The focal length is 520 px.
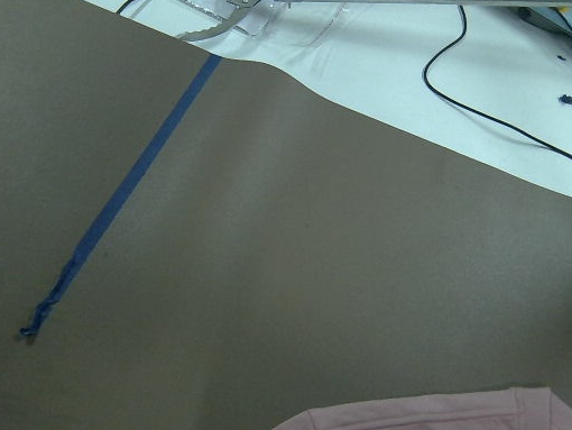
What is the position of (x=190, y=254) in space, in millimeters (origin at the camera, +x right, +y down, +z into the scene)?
(-61, 25, 332)

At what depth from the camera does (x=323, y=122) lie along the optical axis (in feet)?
1.33

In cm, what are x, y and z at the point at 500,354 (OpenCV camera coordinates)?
(13.8, 8.9, 32.9)

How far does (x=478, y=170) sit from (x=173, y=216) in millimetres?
235

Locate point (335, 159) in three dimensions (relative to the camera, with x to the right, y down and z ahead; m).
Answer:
(0.037, -0.041, 0.389)

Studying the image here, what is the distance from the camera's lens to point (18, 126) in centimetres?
36.1

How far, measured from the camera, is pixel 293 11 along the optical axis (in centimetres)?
62.0

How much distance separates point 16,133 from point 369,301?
26.2 centimetres

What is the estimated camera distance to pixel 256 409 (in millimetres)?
290

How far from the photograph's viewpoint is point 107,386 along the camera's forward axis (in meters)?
0.28

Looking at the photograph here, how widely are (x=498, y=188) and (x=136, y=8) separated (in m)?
0.43

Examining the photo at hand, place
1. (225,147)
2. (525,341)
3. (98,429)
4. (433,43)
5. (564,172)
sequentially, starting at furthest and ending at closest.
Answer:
(433,43), (564,172), (225,147), (525,341), (98,429)

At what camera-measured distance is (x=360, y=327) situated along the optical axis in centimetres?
32.5

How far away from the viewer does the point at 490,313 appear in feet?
1.12

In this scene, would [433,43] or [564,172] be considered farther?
[433,43]

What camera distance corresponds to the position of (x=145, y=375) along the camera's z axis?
0.29 meters

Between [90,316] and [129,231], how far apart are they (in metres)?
0.06

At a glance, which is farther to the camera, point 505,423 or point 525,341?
point 525,341

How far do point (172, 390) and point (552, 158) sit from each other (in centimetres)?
48.0

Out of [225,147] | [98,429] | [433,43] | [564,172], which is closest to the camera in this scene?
[98,429]

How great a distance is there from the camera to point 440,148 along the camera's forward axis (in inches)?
16.15

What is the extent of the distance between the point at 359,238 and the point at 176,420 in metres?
0.16

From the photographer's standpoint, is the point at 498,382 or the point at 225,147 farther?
the point at 225,147
